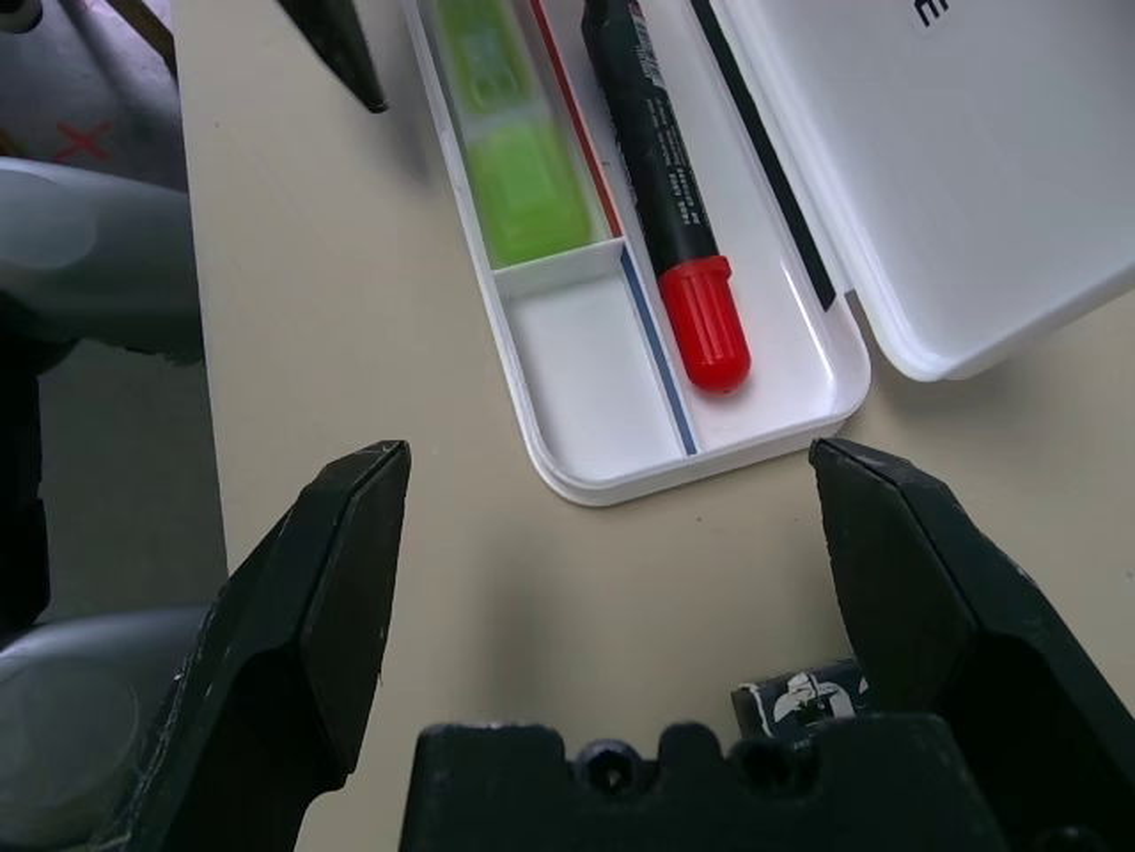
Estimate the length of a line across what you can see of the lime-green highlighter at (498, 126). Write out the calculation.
Actual size: about 2.6 cm
Edge pixels: (462, 136), (551, 112)
Apparent size = sqrt((551 - 462)^2 + (136 - 112)^2) = 92 px
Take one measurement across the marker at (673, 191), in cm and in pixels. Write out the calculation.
Actual size: about 1.7 cm
Edge pixels: (634, 203), (695, 185)
Apparent size = sqrt((695 - 634)^2 + (203 - 185)^2) = 64 px
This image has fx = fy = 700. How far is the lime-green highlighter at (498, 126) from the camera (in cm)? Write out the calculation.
Distance = focal length * actual size / apparent size = 700 * 2.6 / 92 = 19.8 cm
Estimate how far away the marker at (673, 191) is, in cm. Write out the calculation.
Distance = focal length * actual size / apparent size = 700 * 1.7 / 64 = 18.6 cm
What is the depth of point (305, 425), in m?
0.184
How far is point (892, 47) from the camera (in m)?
0.156
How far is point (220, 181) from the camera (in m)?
0.206
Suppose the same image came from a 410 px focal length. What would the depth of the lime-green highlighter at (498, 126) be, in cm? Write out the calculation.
Distance = focal length * actual size / apparent size = 410 * 2.6 / 92 = 11.6 cm
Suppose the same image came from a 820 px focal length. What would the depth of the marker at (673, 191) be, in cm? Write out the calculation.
Distance = focal length * actual size / apparent size = 820 * 1.7 / 64 = 21.8 cm
